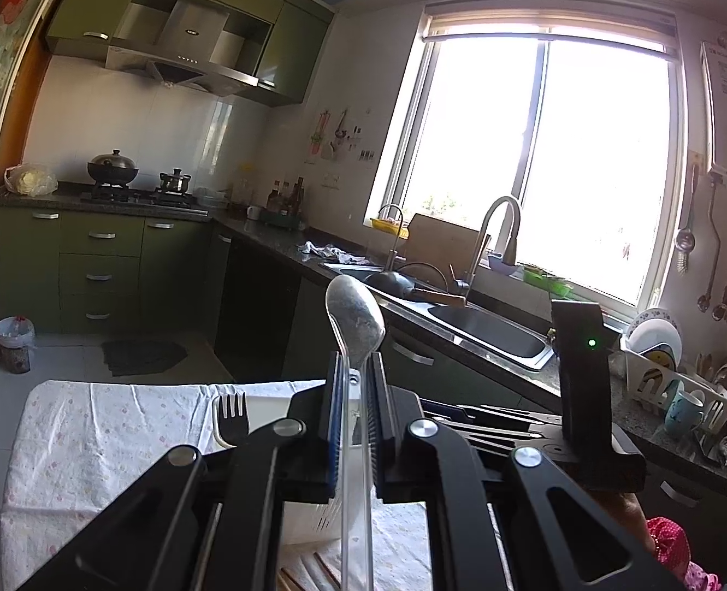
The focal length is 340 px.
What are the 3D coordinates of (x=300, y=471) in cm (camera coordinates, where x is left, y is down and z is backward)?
(1.4, 4.2, -7.1)

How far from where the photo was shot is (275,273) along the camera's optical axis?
1267 millimetres

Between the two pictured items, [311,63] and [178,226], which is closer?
[178,226]

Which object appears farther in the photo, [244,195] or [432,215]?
[244,195]

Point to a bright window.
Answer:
(541, 164)

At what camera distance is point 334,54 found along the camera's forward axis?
1814 mm

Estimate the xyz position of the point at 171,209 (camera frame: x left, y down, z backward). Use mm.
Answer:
(998, -440, -1503)

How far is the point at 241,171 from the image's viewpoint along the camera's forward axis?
7.232 ft

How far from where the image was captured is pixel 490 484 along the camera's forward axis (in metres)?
0.067

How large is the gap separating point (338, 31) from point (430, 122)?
1063 millimetres

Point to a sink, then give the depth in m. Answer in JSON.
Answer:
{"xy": [486, 330], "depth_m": 1.127}

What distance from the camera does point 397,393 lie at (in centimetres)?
10.0

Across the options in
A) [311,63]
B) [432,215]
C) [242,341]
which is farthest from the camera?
[311,63]

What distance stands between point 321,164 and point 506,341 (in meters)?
1.467

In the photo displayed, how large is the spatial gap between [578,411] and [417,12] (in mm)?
2132

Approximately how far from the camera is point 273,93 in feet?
5.970

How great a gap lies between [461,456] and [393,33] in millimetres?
2153

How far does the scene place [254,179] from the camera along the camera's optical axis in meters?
2.280

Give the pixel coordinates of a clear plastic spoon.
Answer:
(355, 314)

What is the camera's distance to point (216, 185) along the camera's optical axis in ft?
7.055
